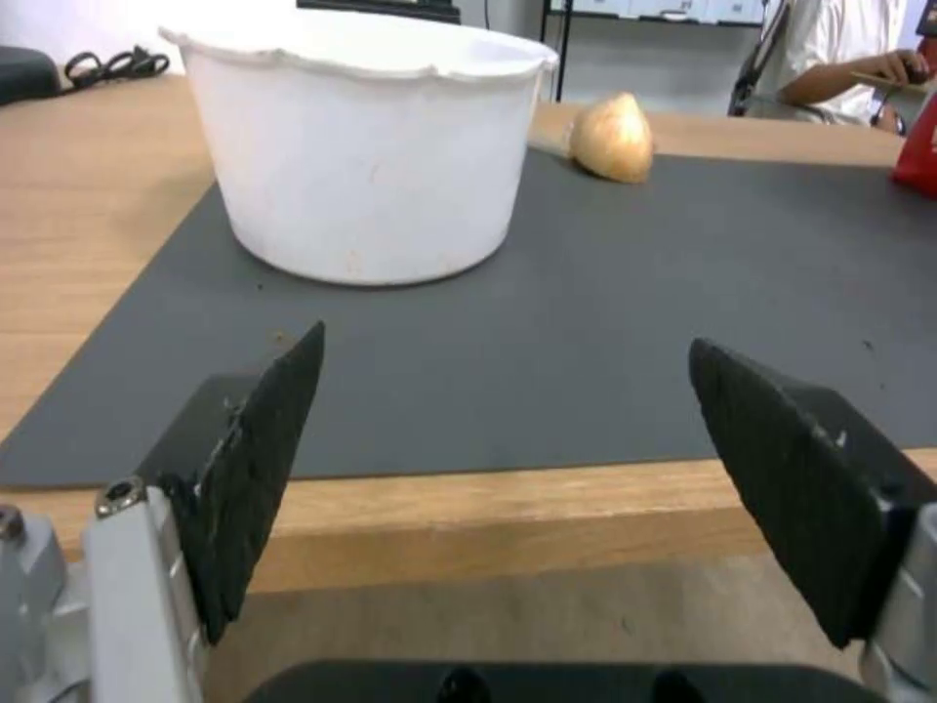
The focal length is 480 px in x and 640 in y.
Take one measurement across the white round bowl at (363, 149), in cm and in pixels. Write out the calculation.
Real span ≈ 18.6 cm
Edge pixels: (204, 130), (520, 168)
Apparent span = √((520 - 204)² + (168 - 130)²) = 318 px
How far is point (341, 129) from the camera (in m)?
0.237
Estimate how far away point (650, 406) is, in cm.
22.5
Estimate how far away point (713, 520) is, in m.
0.187
